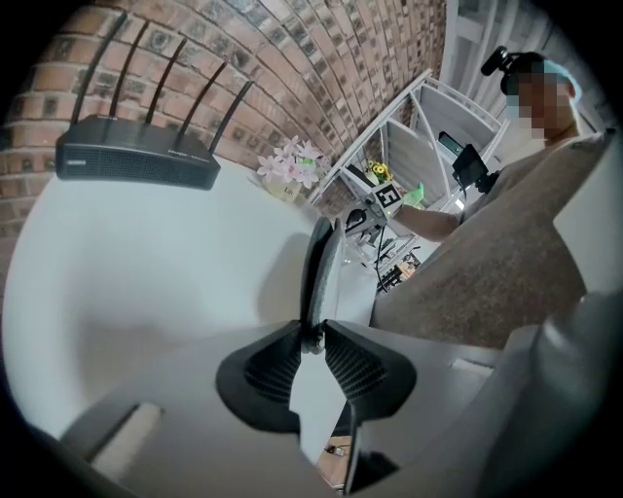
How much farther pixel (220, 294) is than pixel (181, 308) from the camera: 3.4 cm.
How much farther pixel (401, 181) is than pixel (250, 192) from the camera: 92.7 cm.
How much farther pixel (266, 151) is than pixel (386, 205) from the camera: 12.9 cm.
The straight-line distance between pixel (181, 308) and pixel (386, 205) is 42.7 cm.
